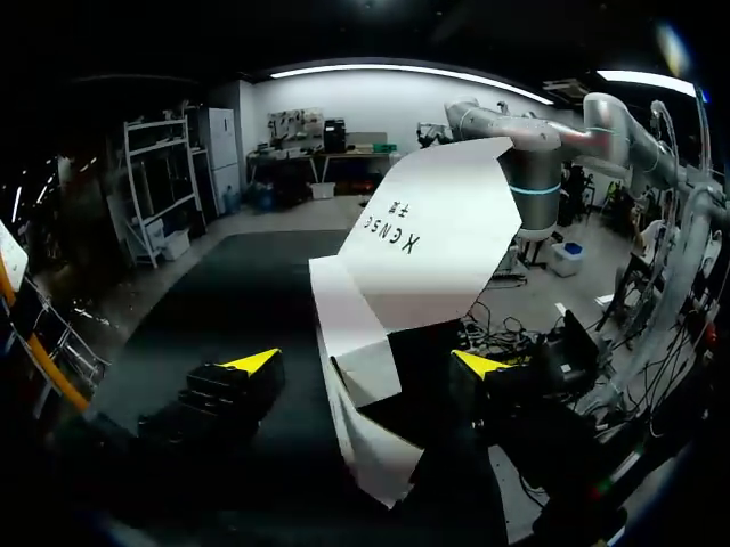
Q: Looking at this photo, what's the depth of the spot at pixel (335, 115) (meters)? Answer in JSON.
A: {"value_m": 4.04}
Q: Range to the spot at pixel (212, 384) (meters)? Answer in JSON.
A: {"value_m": 0.06}
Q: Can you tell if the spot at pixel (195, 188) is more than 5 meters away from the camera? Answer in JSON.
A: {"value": false}
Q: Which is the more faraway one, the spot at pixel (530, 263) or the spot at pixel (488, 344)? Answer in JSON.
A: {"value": "spot at pixel (530, 263)"}
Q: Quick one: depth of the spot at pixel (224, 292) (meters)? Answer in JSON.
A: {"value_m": 0.48}
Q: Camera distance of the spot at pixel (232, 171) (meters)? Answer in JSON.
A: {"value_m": 3.63}
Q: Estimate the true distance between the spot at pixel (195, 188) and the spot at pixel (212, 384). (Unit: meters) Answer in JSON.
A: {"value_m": 3.88}
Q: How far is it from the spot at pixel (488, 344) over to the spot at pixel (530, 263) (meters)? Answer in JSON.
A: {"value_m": 1.29}
